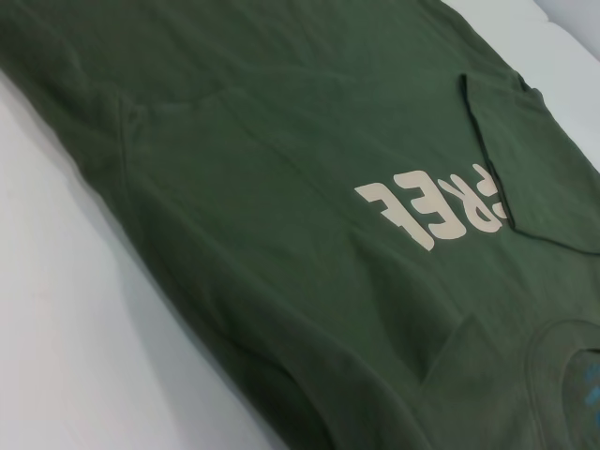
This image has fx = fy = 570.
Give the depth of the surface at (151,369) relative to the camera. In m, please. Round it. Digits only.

0.21

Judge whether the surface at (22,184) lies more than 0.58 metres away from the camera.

No.

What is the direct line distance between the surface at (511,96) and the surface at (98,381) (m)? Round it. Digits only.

0.46

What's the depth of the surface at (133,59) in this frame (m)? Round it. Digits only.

0.32

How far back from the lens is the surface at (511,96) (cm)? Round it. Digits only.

53

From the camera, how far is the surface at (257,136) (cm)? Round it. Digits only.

33

